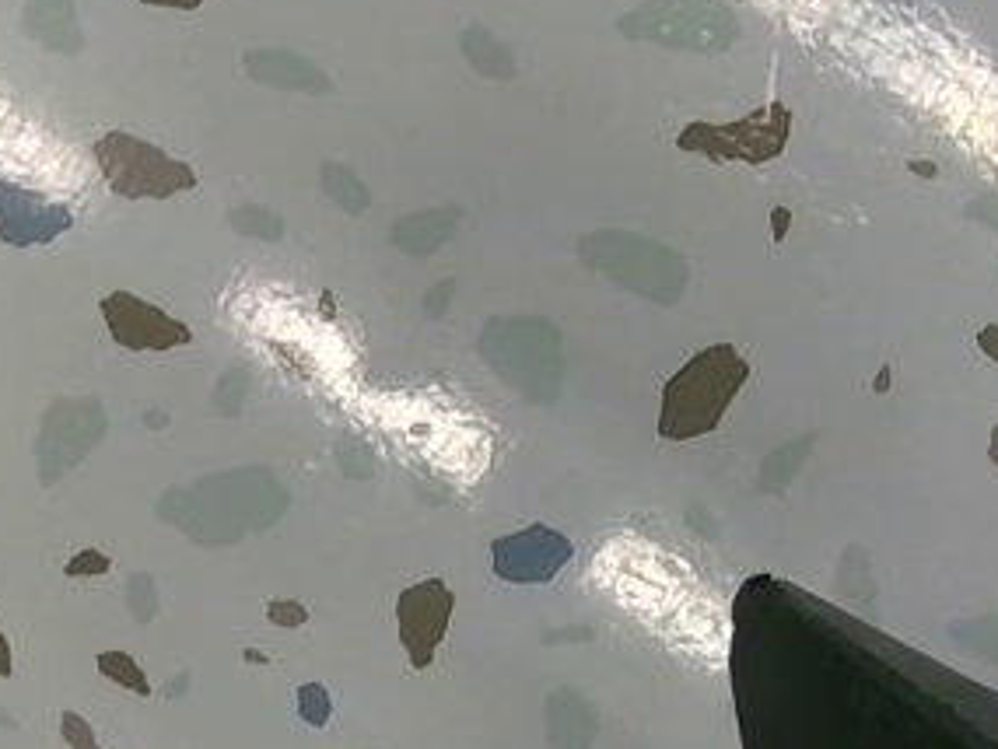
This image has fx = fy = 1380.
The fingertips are 4.9 inches off the tabletop.
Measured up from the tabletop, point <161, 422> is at 0.0 inches.
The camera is 10.2 inches above the tabletop.
